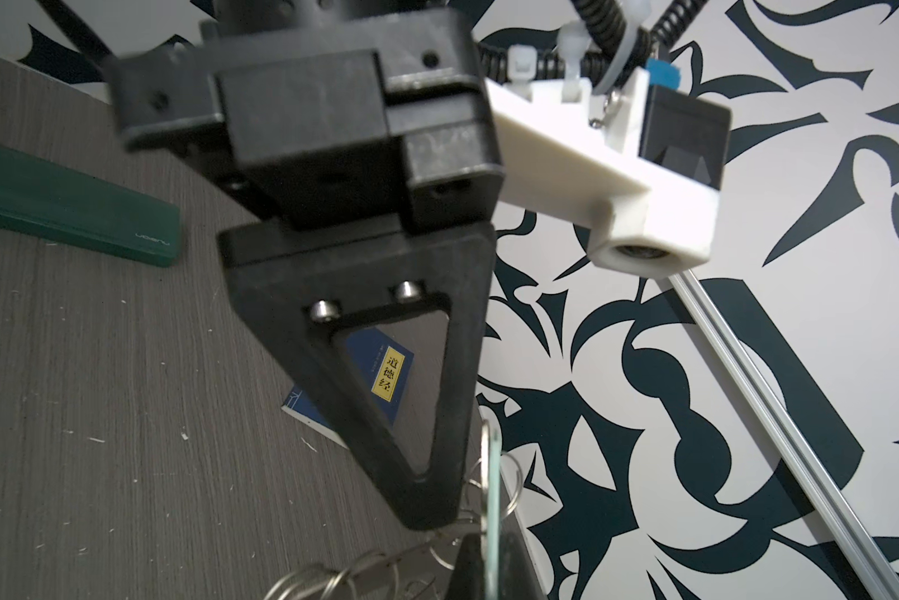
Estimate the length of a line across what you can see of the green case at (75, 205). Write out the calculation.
Physical size: about 7.1 cm
Endpoints: (66, 243), (84, 174)
Size in pixels = sqrt((84 - 66)^2 + (243 - 174)^2) = 71 px
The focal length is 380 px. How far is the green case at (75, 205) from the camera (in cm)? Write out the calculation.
Depth = focal length * physical size / size in pixels = 380 * 7.1 / 71 = 38.0 cm
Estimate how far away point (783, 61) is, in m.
0.50
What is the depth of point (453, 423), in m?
0.11
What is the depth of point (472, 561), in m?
0.08
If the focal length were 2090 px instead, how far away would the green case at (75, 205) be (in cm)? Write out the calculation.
Depth = focal length * physical size / size in pixels = 2090 * 7.1 / 71 = 209.0 cm
